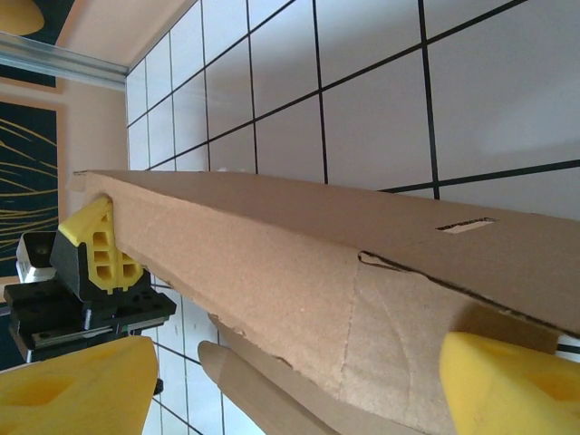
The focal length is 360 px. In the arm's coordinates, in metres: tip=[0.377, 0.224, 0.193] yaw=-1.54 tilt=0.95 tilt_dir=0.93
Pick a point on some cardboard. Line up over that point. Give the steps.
Cardboard: pixel (347, 283)
Where the gripper would land: (354, 336)
Error right in the picture ~ -0.002 m
Error up in the picture ~ 0.016 m
Picture right, in the arm's axes = (cos(yaw), sin(yaw)) = (cos(-1.54), sin(-1.54)) = (0.031, -1.000)
Picture up, in the arm's axes = (-sin(yaw), cos(yaw)) = (1.000, 0.031)
Move = error right * picture right + error up * picture up = -0.002 * (0.031, -1.000) + 0.016 * (1.000, 0.031) = (0.016, 0.002) m
Goal = tip + move = (0.377, 0.224) + (0.016, 0.002) = (0.393, 0.226) m
Length of the move = sqrt(0.016**2 + 0.002**2) = 0.016 m
Lined up before moving (within 0.02 m)? 0.016 < 0.02, so yes
